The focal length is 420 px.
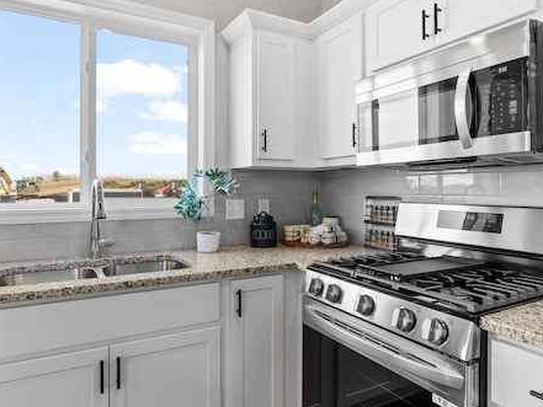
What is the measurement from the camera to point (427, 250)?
1987 millimetres

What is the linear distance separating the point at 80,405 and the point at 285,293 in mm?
928

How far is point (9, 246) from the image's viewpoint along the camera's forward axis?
1987 mm

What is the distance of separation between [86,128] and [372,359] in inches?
73.0

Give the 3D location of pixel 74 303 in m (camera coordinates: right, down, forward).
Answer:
(-0.72, 0.36, 1.52)

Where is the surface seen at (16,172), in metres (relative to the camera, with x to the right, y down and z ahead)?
(-1.30, -0.16, 2.12)

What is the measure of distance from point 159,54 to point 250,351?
176 cm

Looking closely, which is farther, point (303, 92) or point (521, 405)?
point (303, 92)

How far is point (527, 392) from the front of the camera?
103 centimetres

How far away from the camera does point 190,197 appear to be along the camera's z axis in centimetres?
231

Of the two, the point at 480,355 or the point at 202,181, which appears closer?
the point at 480,355

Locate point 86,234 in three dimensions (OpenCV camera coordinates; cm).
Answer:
(-96, 16, 216)

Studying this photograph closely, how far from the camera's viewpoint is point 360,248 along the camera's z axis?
239cm

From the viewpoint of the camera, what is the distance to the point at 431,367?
3.96 feet

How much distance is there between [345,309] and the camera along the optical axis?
5.10ft

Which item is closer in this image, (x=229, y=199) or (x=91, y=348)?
(x=91, y=348)

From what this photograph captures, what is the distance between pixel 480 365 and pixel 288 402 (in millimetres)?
1108

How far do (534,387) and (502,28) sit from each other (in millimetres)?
1097

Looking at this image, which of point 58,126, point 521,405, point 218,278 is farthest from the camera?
point 58,126

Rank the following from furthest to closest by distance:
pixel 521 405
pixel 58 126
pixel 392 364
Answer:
pixel 58 126
pixel 392 364
pixel 521 405

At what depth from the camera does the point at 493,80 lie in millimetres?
1390

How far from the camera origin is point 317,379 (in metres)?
1.76

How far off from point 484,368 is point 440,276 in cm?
45
